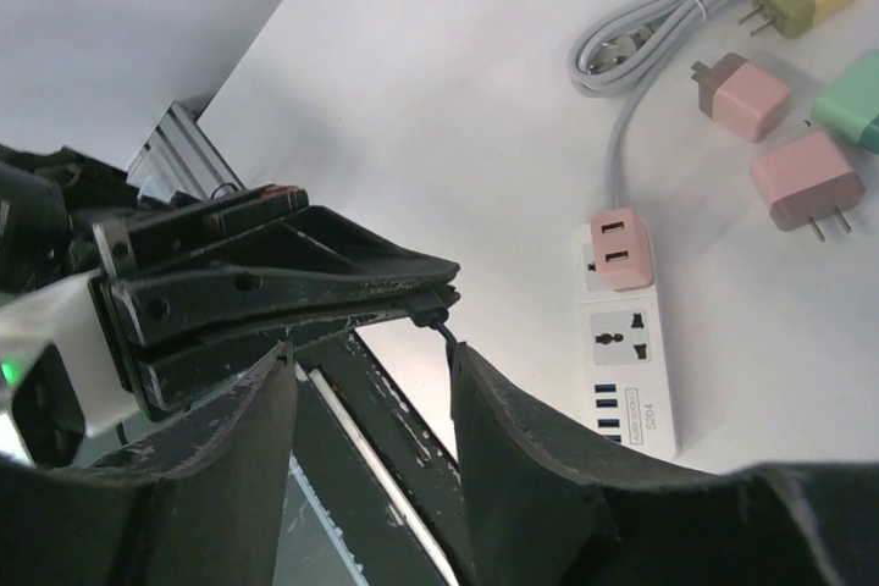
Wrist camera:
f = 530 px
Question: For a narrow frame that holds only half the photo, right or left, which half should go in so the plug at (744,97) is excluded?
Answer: left

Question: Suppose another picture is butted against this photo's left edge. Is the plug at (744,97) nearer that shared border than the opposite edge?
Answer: no

